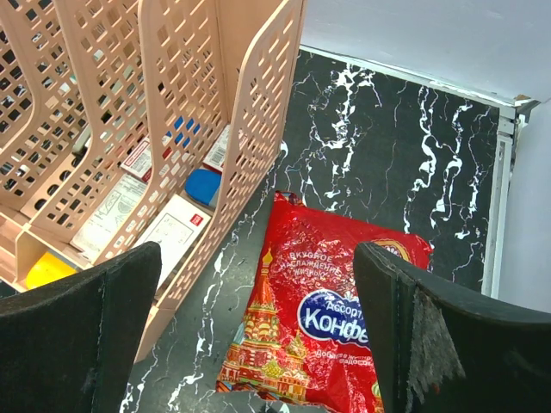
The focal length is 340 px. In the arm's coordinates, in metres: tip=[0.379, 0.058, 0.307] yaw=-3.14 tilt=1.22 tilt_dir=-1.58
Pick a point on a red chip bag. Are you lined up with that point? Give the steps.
Red chip bag: pixel (299, 350)
Spot straight below the gripper: (255, 298)
Gap right in the picture: about 0.050 m
Gap up in the picture: about -0.058 m
Picture right, in the arm's axes = (cos(yaw), sin(yaw)) = (cos(-3.14), sin(-3.14)) = (-1.000, -0.002)
Picture up, in the arm's axes = (-sin(yaw), cos(yaw)) = (0.002, -1.000)
Move = gap right * picture right + gap up * picture up = 0.050 * (-1.000, -0.002) + (-0.058) * (0.002, -1.000) = (-0.050, 0.058) m
New position = tip + move = (0.379, 0.058) + (-0.050, 0.058) = (0.329, 0.116) m
Length of the move = sqrt((-0.050)^2 + 0.058^2) = 0.077 m
Lined up (within 0.02 m)? 0.077 >= 0.02, so no
